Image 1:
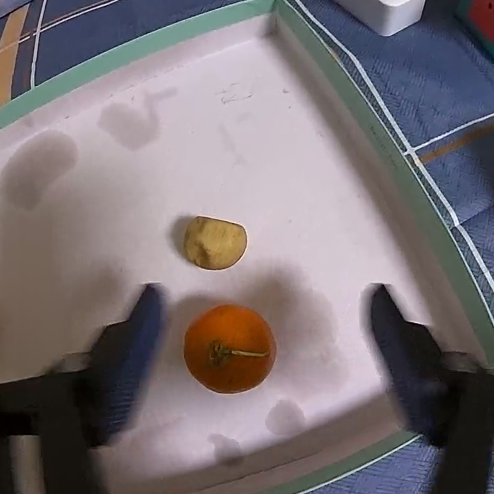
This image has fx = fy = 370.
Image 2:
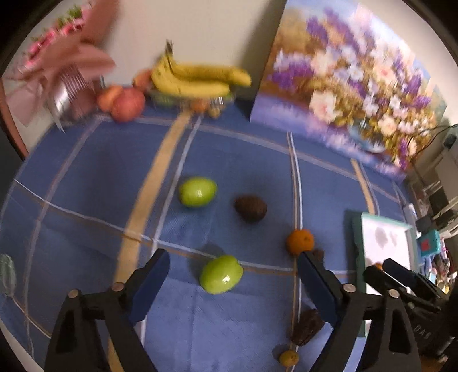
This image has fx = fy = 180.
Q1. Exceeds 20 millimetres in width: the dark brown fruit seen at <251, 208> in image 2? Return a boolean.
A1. True

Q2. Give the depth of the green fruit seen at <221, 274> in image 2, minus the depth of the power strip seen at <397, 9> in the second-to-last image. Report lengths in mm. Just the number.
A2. -40

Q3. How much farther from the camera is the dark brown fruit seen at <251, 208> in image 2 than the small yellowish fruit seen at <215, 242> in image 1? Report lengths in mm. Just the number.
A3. 80

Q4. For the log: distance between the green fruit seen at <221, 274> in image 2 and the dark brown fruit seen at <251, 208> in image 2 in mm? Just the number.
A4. 94

